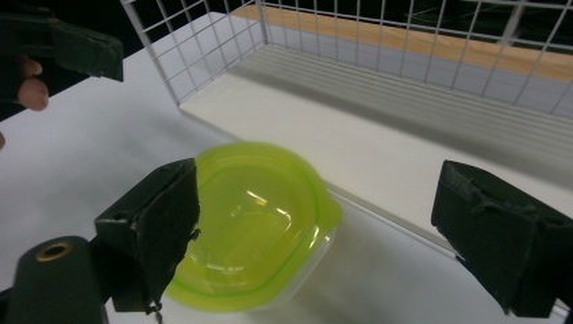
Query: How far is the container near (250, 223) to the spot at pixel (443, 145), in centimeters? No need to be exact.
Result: 17 cm
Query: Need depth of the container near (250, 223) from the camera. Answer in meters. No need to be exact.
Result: 0.16 m
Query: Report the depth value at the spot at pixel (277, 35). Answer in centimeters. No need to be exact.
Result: 40 cm
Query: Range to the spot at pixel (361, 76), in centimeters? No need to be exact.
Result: 31 cm
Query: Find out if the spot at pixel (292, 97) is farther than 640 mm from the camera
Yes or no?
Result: no
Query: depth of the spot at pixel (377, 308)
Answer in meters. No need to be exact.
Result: 0.18 m
